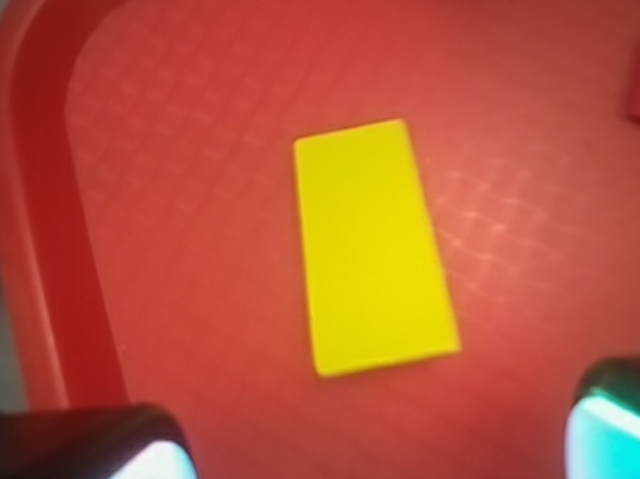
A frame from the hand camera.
Operator: Can you estimate how wide the yellow wedge block near (x=370, y=247) actually is? Use a full sentence.
Robot: A gripper closing on the yellow wedge block near (x=370, y=247) needs an opening of about 0.030m.
Operator: Depth of the yellow wedge block near (x=370, y=247) from the viewer? Use a full sentence.
Robot: Along the camera's viewing axis, the yellow wedge block near (x=370, y=247) is 0.115m out.
